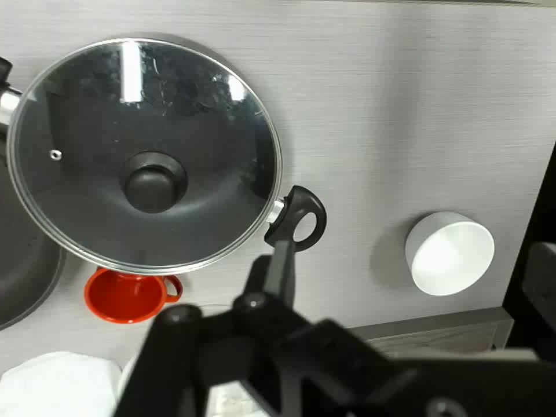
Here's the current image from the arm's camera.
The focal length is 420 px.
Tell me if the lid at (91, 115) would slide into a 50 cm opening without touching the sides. Yes
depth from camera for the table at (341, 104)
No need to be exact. I'd say 55 cm.
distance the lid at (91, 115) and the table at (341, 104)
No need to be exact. Around 29 cm, point to point.
